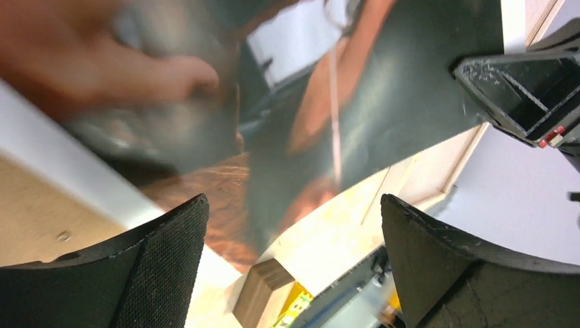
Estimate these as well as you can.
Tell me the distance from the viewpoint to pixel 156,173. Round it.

~14 centimetres

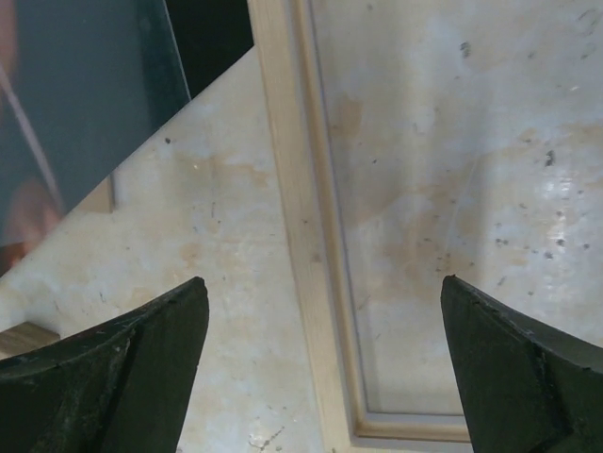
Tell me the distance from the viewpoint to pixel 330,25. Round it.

~18 centimetres

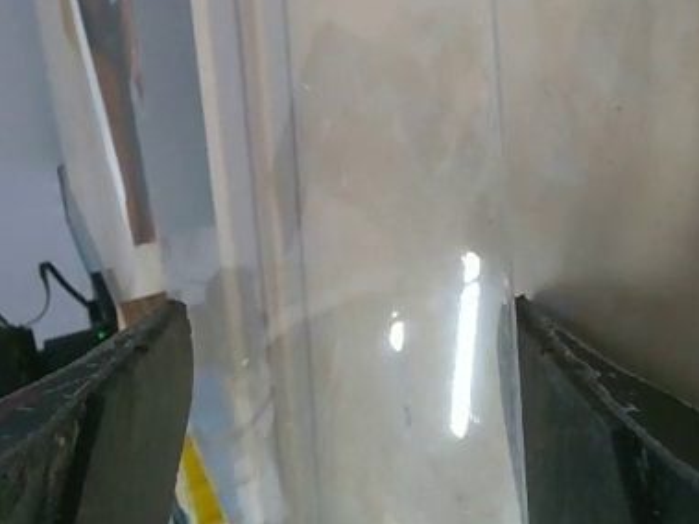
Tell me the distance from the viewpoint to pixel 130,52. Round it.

~40 centimetres

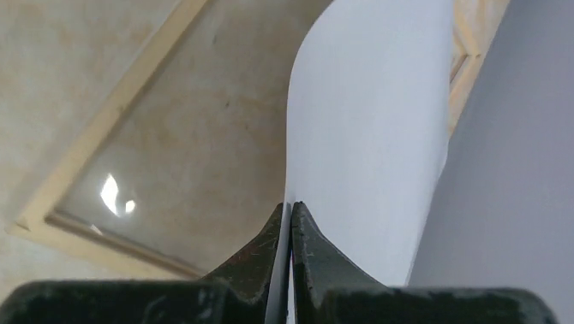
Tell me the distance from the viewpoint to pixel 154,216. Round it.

~33 centimetres

